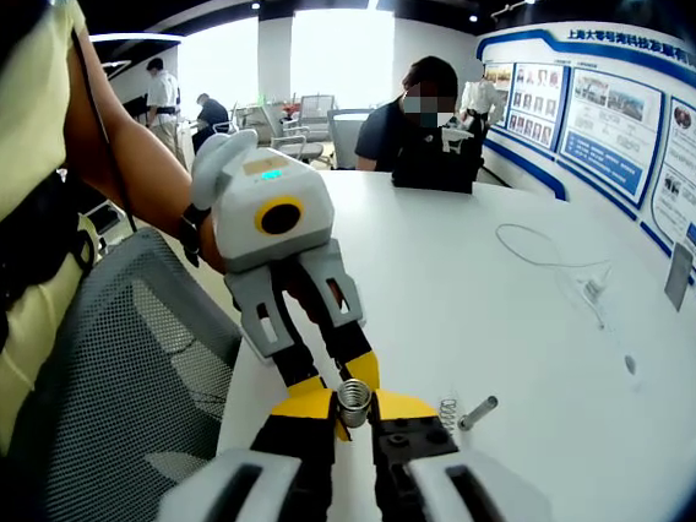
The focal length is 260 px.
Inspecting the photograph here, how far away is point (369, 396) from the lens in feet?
0.36

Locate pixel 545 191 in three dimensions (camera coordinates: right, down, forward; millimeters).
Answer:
(2226, -810, 2215)

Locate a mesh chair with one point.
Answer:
(143, 385)

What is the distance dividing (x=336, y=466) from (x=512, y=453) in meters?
0.17

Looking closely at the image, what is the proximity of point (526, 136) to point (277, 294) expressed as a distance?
359.3 cm

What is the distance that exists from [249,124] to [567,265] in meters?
4.56

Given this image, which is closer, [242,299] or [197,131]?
[242,299]

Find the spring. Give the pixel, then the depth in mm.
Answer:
(353, 398), 111 mm

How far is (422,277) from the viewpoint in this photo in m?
0.37

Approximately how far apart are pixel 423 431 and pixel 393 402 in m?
0.03

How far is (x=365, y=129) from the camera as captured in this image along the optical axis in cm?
92.0

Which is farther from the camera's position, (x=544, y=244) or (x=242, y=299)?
(x=544, y=244)

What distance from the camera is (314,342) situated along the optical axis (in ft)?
0.91

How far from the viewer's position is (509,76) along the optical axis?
7.931ft

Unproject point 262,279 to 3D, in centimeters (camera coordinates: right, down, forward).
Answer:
(-5.6, 1.2, 16.3)

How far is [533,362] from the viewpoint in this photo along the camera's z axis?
0.797 feet

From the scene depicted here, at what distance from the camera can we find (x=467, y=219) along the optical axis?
52.6 centimetres

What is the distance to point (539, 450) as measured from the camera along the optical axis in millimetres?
154

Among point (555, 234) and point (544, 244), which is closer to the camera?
point (544, 244)
